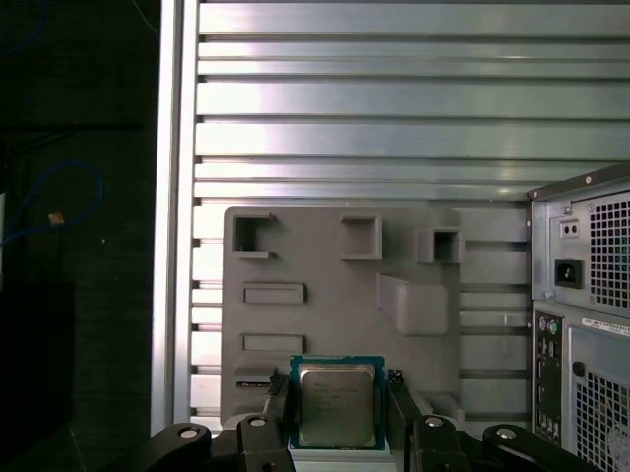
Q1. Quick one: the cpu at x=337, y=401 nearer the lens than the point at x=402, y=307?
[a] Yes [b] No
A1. [a]

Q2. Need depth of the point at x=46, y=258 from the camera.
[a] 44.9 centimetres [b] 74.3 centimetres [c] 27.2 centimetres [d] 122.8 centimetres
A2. [d]

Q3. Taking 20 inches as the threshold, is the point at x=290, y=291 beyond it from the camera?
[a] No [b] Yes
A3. [a]

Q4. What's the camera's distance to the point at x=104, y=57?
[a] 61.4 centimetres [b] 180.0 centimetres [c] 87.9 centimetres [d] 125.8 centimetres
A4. [d]

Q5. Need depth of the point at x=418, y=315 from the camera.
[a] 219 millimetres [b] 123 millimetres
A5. [a]

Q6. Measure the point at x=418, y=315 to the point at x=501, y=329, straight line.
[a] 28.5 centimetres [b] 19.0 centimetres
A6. [b]

